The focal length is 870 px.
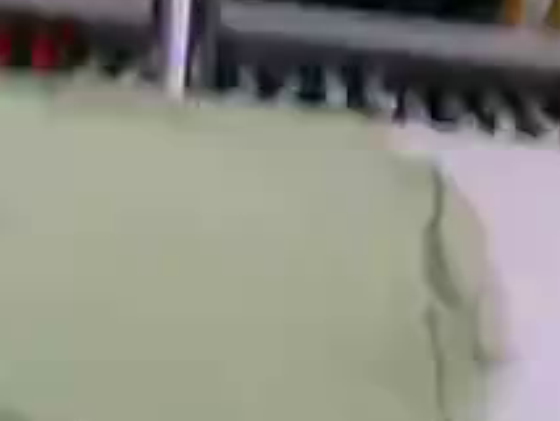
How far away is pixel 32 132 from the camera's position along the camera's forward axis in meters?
0.502

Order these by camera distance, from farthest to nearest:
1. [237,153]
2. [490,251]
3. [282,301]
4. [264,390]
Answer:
[237,153] > [490,251] > [282,301] > [264,390]

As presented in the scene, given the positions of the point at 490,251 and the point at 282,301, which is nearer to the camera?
the point at 282,301

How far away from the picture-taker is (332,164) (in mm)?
531

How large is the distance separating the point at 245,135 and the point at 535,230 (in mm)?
182

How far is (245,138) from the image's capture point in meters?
0.543

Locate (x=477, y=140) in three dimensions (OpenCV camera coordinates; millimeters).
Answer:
(134, -46, 601)

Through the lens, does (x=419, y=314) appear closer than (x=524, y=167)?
Yes

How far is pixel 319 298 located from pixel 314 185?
0.120 meters

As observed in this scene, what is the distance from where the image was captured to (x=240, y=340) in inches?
13.90

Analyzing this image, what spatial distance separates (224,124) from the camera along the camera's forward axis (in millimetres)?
556

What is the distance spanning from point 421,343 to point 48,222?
184mm

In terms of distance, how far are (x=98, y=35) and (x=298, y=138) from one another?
35.99 inches

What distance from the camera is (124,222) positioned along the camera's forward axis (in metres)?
0.427

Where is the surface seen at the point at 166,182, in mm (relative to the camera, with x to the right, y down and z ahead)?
(-61, -14, 473)

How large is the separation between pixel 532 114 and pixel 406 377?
116.0 centimetres

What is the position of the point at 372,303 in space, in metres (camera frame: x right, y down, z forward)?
(0.041, 0.043, 0.394)

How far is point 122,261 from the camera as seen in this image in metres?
0.393

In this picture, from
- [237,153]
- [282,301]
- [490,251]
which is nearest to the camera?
[282,301]

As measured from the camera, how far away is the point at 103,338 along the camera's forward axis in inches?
13.38

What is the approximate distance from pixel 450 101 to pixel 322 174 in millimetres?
947

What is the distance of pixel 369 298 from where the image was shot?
1.308 feet

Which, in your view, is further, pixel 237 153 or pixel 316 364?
pixel 237 153
